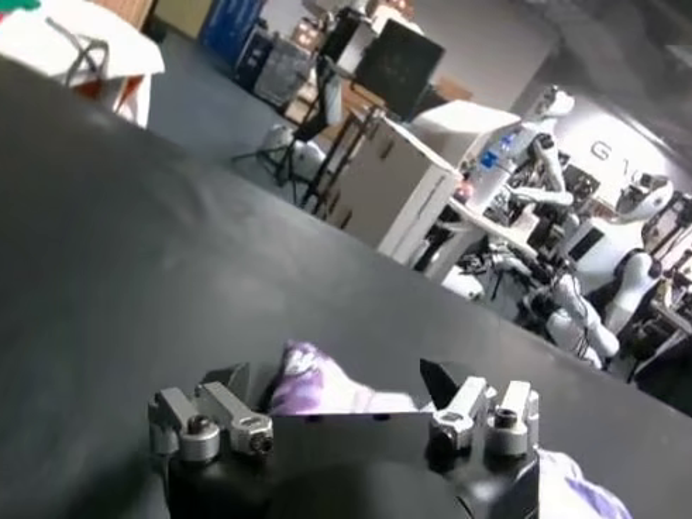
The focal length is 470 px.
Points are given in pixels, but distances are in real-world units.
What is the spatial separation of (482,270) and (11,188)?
2.19 metres

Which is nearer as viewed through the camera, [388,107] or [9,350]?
[9,350]

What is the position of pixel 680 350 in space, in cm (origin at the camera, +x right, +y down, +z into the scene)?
(187.2, 51.0, 268.8)

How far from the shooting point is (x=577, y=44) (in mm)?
5658

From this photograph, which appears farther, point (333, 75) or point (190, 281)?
point (333, 75)

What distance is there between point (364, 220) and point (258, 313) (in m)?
1.24

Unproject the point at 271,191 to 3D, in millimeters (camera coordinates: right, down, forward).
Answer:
(-526, -476, 3210)

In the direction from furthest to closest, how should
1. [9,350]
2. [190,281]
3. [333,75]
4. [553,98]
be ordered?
[333,75]
[553,98]
[190,281]
[9,350]

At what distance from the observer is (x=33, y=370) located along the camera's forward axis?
0.667ft

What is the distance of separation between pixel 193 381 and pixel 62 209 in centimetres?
16.6

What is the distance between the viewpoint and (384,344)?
1.374 feet

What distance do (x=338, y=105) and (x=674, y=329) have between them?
9.658 feet

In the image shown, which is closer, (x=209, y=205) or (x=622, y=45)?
(x=209, y=205)

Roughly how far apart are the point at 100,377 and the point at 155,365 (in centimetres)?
3.1

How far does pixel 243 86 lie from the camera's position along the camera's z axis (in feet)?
20.09

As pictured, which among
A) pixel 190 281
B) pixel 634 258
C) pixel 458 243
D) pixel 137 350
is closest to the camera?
pixel 137 350

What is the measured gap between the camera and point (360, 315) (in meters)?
0.44

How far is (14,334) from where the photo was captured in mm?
213

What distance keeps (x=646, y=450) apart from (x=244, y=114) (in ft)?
15.11

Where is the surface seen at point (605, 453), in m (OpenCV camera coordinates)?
(0.275, 0.206, 0.505)

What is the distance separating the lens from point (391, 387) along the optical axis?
1.209 ft

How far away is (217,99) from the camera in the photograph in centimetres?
458.6

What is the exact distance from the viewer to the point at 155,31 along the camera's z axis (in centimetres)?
447.1
